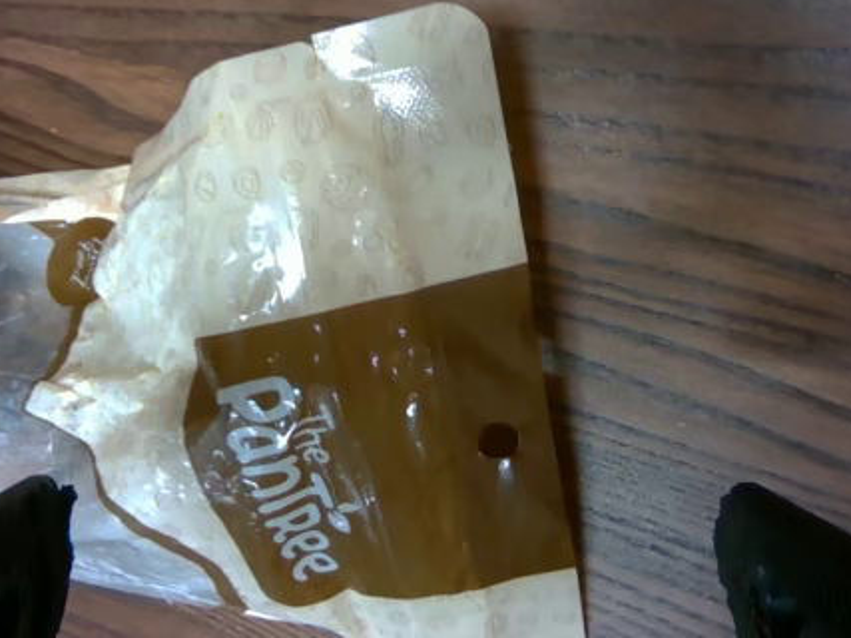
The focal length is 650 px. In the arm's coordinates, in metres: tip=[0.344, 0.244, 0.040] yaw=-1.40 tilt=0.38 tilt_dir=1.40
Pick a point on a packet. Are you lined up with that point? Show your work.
Packet: at (291, 381)
Where the gripper would land: (457, 428)
Offset right in the image ≈ -0.029 m
Offset up in the image ≈ 0.008 m
Image right, in the arm's axes = (cos(yaw), sin(yaw)) = (cos(-1.40), sin(-1.40)) = (0.170, -0.985)
Image up, in the arm's axes = (-sin(yaw), cos(yaw)) = (0.985, 0.170)
Move = offset right * image right + offset up * image up = -0.029 * (0.170, -0.985) + 0.008 * (0.985, 0.170) = (0.003, 0.030) m
Target = tip + move = (0.344, 0.244) + (0.003, 0.030) = (0.347, 0.274) m
Distance to move = sqrt(0.003^2 + 0.030^2) = 0.030 m
Lined up (within 0.02 m)? 0.030 >= 0.02, so no
